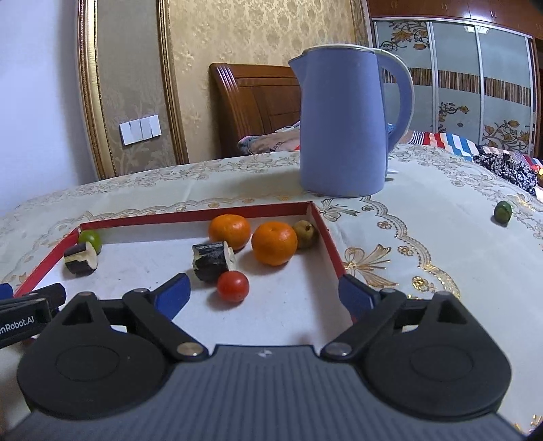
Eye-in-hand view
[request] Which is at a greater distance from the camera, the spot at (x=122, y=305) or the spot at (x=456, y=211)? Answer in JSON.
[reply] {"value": "spot at (x=456, y=211)"}
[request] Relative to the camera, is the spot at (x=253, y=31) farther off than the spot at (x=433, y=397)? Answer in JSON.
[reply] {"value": true}
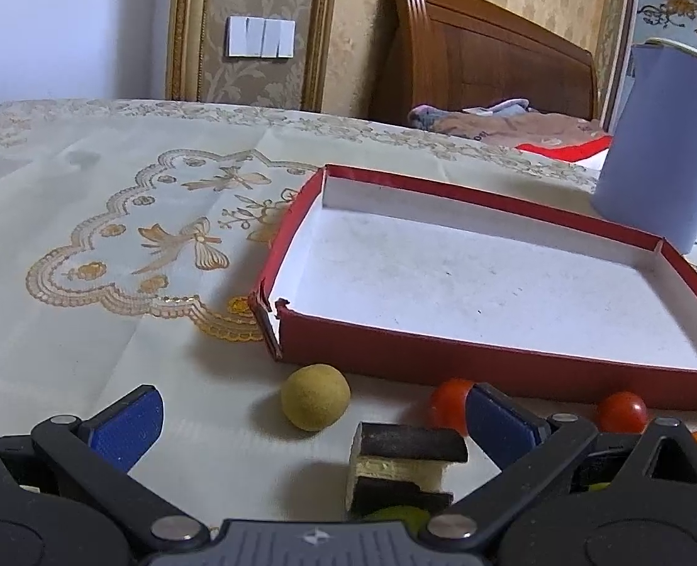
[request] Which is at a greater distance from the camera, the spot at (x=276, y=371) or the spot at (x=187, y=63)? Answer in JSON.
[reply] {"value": "spot at (x=187, y=63)"}
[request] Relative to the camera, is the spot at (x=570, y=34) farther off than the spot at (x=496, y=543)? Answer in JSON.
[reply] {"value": true}
